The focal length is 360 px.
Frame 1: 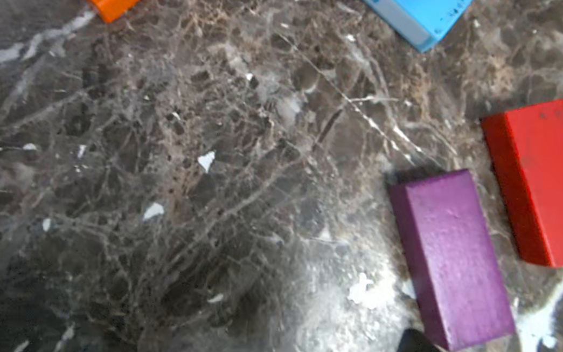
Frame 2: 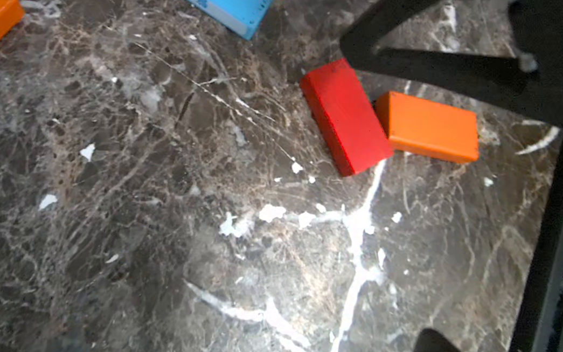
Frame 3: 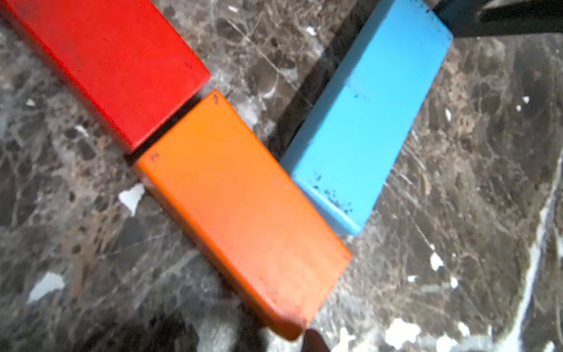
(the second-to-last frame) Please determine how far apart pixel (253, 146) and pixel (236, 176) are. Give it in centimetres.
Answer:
1.9 centimetres.
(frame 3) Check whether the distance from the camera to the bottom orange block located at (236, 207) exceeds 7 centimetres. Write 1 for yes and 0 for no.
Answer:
1
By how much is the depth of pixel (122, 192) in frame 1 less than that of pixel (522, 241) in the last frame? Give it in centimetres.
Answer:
3.0 centimetres.
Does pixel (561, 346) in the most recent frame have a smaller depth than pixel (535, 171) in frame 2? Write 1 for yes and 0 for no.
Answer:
1
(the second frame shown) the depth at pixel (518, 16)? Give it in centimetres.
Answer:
10.0 centimetres.
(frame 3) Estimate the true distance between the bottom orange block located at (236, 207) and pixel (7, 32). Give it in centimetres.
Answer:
7.5 centimetres.
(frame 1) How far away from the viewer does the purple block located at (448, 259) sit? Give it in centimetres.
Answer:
15.1 centimetres.
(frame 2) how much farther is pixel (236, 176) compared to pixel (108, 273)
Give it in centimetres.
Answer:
2.8 centimetres.
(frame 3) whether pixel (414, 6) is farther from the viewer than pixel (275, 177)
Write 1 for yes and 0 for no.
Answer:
1
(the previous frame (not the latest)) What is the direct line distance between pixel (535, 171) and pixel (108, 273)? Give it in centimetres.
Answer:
27.5 centimetres.
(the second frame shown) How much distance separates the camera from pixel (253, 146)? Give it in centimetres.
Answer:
20.2 centimetres.
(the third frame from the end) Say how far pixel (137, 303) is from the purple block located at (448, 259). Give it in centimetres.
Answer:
12.0 centimetres.
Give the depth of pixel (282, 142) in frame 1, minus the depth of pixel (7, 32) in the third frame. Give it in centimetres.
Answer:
6.9 centimetres.
